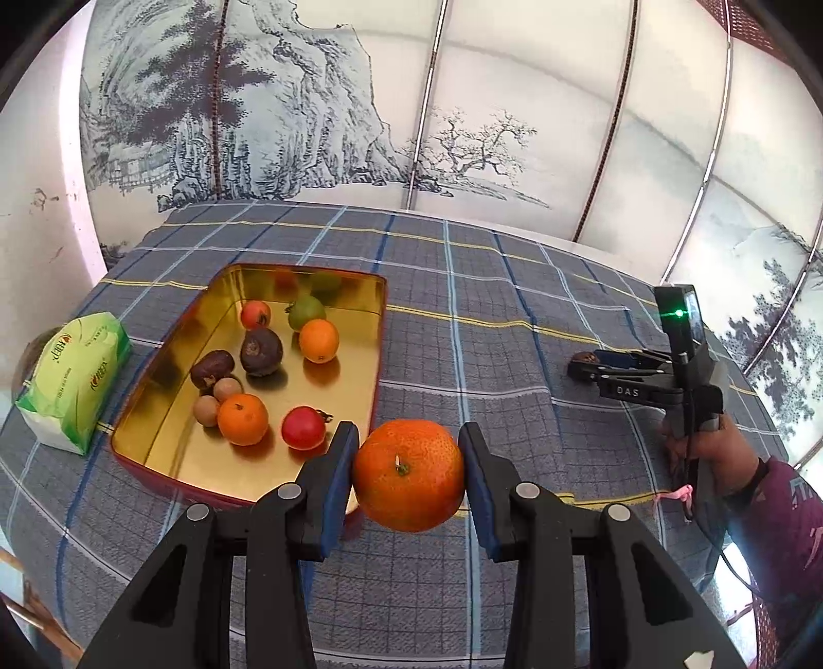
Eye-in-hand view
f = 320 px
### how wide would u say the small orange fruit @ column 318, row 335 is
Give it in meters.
About 0.035 m

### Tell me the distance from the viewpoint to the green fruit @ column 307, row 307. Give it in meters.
About 0.281 m

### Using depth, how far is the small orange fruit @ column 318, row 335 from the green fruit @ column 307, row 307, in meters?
About 0.040 m

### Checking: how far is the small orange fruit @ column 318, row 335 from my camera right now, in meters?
About 0.257 m

